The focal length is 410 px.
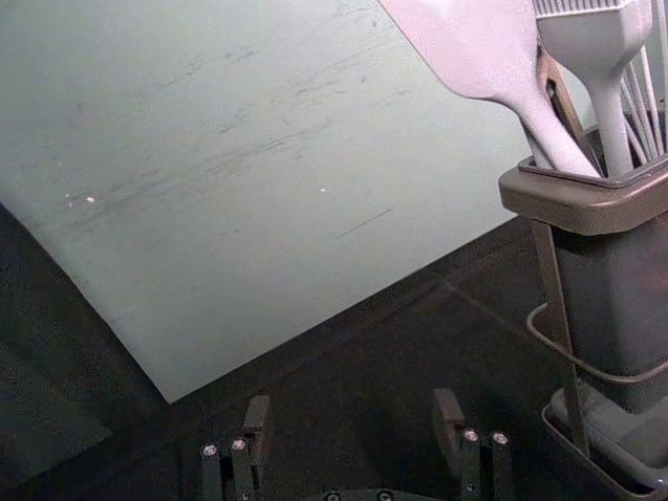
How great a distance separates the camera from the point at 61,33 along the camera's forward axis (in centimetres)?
52.1

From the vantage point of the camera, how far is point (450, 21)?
0.449 ft

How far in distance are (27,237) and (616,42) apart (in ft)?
2.156

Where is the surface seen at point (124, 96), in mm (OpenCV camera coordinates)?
(-290, -213, 566)

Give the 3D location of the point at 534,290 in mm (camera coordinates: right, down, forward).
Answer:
(182, 37, 374)

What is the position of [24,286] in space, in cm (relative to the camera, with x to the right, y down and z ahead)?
(-40.2, 4.7, 53.5)

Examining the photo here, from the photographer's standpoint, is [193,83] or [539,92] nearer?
[539,92]

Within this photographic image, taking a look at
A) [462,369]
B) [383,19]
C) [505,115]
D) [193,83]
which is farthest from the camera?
[505,115]

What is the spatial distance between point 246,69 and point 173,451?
0.506m

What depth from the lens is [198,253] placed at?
667 millimetres

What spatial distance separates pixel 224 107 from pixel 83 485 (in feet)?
1.610

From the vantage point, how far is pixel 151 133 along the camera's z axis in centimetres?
59.1

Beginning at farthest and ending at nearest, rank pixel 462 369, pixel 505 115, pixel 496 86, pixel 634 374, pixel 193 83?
pixel 505 115
pixel 193 83
pixel 462 369
pixel 634 374
pixel 496 86

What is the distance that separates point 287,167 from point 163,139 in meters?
0.190

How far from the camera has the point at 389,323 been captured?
40.1 centimetres

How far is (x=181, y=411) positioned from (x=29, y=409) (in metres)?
0.285

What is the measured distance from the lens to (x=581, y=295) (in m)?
0.170

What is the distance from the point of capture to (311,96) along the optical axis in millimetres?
648

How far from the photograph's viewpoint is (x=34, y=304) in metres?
0.541

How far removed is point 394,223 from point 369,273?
0.104 metres

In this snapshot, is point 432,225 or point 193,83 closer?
point 193,83

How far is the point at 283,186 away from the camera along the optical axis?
2.226ft

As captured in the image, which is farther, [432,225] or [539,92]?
[432,225]
